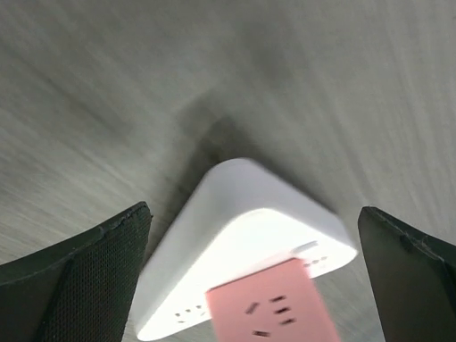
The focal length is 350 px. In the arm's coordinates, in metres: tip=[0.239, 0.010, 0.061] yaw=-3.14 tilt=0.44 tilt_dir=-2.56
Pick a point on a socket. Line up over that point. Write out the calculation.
Socket: at (244, 221)
Where the gripper would land: (243, 185)
Gap right in the picture ≈ -0.004 m
Gap up in the picture ≈ -0.011 m
Picture right, in the arm's axes = (cos(yaw), sin(yaw)) = (cos(-3.14), sin(-3.14)) = (-1.000, -0.002)
Picture up, in the arm's axes = (-sin(yaw), cos(yaw)) = (0.002, -1.000)
Move = gap right × picture right + gap up × picture up = -0.004 × (-1.000, -0.002) + (-0.011) × (0.002, -1.000) = (0.004, 0.011) m
Goal = tip + move = (0.239, 0.010) + (0.004, 0.011) = (0.243, 0.021) m
Distance to move = √(0.004² + 0.011²) = 0.012 m
Lined up before moving (within 0.02 m)? 0.012 < 0.02, so yes
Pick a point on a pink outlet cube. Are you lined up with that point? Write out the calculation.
Pink outlet cube: at (275, 329)
Where the gripper would land: (243, 185)
Gap right in the picture ≈ 0.003 m
Gap up in the picture ≈ -0.071 m
Picture right, in the arm's axes = (cos(yaw), sin(yaw)) = (cos(-3.14), sin(-3.14)) = (-1.000, -0.002)
Picture up, in the arm's axes = (-sin(yaw), cos(yaw)) = (0.002, -1.000)
Move = gap right × picture right + gap up × picture up = 0.003 × (-1.000, -0.002) + (-0.071) × (0.002, -1.000) = (-0.003, 0.071) m
Goal = tip + move = (0.239, 0.010) + (-0.003, 0.071) = (0.236, 0.081) m
Distance to move = √((-0.003)² + 0.071²) = 0.071 m
Lined up (within 0.02 m)? 0.071 ≥ 0.02, so no
